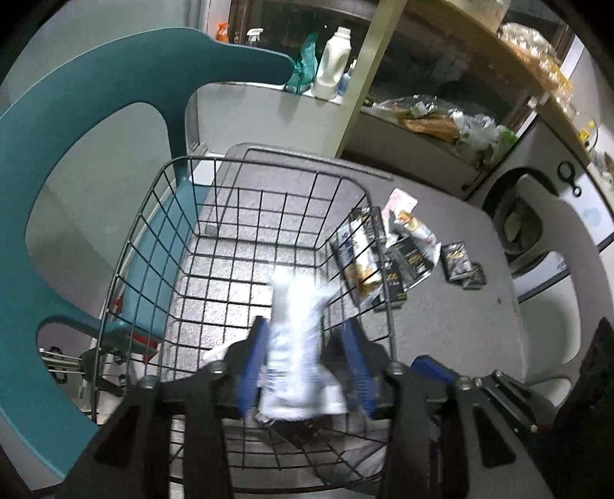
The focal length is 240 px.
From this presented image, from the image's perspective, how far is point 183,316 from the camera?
0.253 m

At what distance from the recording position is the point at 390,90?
791 millimetres

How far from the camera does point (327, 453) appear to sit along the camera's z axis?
200mm

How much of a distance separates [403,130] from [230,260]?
90.5 centimetres

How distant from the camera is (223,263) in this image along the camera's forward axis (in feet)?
0.969

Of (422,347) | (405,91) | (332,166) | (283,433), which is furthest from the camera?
(405,91)

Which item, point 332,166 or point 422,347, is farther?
point 332,166

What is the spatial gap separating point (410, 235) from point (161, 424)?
375 millimetres

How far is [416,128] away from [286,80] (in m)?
0.762

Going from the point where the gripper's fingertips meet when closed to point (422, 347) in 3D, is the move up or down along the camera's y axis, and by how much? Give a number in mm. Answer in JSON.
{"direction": "down", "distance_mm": 82}

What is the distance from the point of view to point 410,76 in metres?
0.722

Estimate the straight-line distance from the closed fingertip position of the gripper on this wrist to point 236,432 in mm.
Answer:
181

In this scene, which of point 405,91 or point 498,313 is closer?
point 498,313

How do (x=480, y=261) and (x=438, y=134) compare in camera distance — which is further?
(x=438, y=134)

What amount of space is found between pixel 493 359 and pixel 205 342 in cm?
43.6

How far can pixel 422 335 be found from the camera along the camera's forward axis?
0.283 meters

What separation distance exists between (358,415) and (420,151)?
1.014 metres

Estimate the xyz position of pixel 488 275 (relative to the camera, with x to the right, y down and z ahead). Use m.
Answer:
(0.350, 0.026, 0.339)

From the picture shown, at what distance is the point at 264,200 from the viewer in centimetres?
35.3

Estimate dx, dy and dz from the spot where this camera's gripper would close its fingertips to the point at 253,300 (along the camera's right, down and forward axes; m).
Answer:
(-0.058, 0.013, 0.149)

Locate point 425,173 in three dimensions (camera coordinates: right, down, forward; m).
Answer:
(0.567, -0.405, 0.920)

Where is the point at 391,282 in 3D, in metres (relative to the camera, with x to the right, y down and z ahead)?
(0.120, 0.028, 0.301)

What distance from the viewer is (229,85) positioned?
2.302 feet

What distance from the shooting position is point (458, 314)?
299mm

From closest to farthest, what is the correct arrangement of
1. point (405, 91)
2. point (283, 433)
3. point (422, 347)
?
point (283, 433) < point (422, 347) < point (405, 91)

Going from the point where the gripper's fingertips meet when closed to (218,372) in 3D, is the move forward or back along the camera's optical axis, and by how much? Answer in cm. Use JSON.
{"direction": "back", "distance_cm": 6.2}

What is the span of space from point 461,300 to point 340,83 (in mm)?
903
